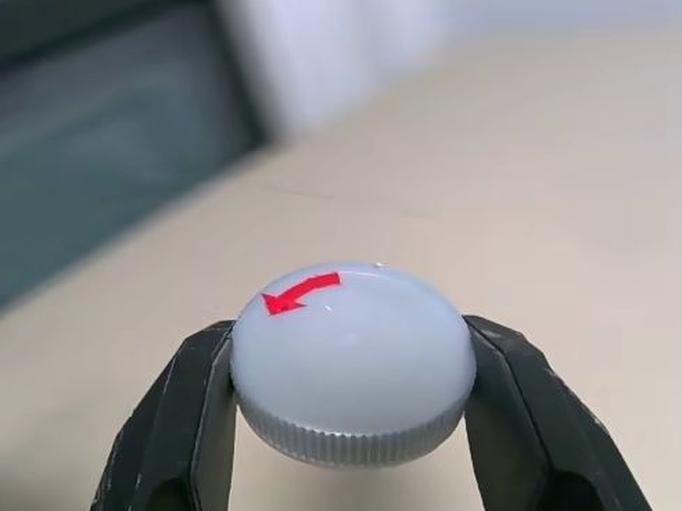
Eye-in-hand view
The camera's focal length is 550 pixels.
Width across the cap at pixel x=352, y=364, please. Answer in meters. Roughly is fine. 0.05 meters
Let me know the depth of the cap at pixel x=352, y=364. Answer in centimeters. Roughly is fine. 10 centimeters
